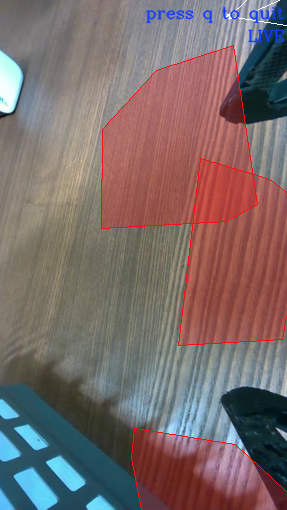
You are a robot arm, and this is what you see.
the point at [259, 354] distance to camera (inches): 6.4
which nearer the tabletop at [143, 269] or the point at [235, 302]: point at [235, 302]
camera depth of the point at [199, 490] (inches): 6.4
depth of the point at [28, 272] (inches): 11.5
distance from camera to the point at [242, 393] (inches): 3.6
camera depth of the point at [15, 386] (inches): 9.5
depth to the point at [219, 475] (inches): 6.2
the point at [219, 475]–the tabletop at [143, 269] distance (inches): 5.7
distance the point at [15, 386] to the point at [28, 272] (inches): 4.5
